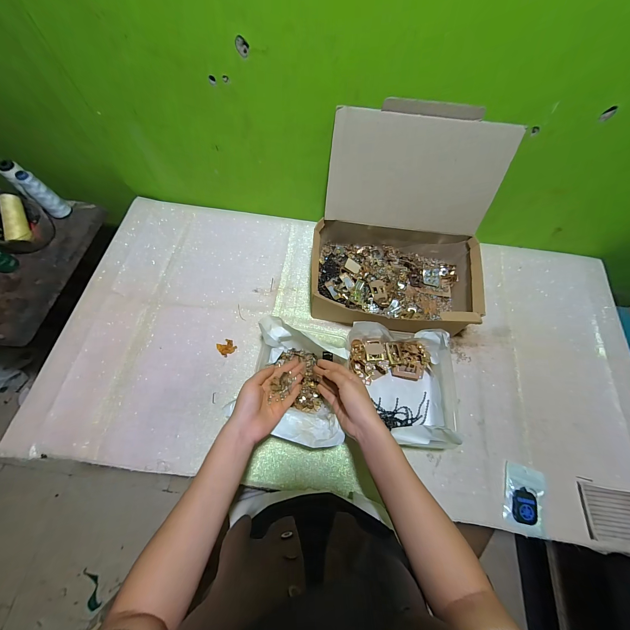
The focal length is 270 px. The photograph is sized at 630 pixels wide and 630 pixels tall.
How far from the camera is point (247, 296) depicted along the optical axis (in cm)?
60.6

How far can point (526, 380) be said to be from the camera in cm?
54.2

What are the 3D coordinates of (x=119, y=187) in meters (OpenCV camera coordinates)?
(-0.487, -0.319, 0.661)

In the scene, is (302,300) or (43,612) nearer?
(302,300)

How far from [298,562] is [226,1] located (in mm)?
665

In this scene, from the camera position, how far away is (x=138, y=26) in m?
0.388

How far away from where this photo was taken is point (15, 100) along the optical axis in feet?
1.688

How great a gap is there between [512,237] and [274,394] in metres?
0.687

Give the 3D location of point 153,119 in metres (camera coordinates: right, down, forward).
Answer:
(-0.306, -0.372, 0.504)

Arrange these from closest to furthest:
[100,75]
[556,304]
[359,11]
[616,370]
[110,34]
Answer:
1. [359,11]
2. [110,34]
3. [100,75]
4. [616,370]
5. [556,304]

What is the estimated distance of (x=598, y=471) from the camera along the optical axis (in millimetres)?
470

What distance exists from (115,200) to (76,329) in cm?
34.7

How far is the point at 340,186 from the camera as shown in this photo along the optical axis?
0.518 m

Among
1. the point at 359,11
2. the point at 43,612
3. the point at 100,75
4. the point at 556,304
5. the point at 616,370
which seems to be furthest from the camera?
the point at 43,612

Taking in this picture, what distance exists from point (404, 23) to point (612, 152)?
1.329 ft

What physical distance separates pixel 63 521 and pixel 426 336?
1.459 meters

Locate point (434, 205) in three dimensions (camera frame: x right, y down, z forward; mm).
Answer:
(237, -218, 528)

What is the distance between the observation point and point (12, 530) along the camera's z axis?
985mm

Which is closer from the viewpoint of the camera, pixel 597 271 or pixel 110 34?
pixel 110 34

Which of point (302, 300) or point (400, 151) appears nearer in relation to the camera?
point (400, 151)

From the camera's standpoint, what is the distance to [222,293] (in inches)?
23.81

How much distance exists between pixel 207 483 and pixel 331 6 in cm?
64.5

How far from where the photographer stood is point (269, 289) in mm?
615
